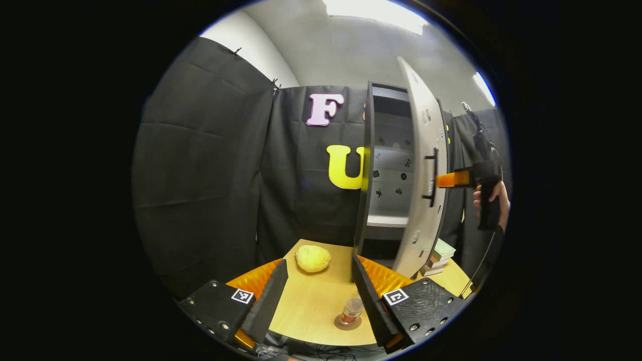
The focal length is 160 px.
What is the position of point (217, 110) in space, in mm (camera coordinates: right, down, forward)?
(-587, -469, 674)

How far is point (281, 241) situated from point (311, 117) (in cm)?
104.4

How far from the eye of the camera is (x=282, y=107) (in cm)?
111.0

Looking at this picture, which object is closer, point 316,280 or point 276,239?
point 316,280

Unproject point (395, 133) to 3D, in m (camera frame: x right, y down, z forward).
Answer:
(0.407, -0.307, 0.763)

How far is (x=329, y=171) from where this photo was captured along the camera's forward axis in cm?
100.3

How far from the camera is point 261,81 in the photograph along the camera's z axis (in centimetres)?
94.2

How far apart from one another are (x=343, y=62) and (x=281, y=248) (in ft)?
7.777

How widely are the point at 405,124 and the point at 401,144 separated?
0.144m

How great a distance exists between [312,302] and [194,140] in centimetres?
96.7

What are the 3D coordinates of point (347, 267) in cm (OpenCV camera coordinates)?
(13.5, 48.6, 69.7)

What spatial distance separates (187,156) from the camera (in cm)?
57.0

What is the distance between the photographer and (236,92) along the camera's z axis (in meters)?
0.758

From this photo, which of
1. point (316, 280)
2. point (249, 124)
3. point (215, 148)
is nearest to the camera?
point (316, 280)

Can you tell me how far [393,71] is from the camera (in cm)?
141.5

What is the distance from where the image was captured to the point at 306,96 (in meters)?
1.072

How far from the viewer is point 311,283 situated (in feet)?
1.804

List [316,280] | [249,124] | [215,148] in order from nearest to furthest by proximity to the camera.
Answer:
[316,280] → [215,148] → [249,124]

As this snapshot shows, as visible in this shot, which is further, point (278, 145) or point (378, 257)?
point (278, 145)

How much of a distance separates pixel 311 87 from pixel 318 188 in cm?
91.9

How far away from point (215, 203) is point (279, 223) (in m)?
0.468

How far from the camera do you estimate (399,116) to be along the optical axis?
75.6 centimetres

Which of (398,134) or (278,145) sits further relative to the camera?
(278,145)
